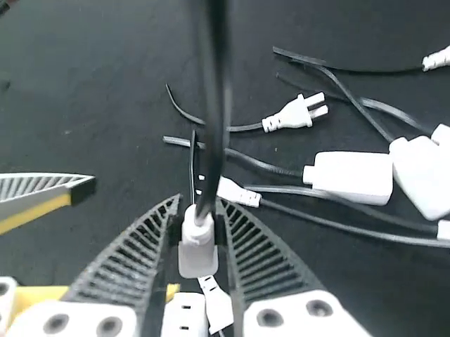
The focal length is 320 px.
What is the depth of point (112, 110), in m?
0.367
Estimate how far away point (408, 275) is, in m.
0.194
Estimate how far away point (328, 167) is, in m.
0.228
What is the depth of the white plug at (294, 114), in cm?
26.3
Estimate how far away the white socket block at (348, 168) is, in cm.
23.1
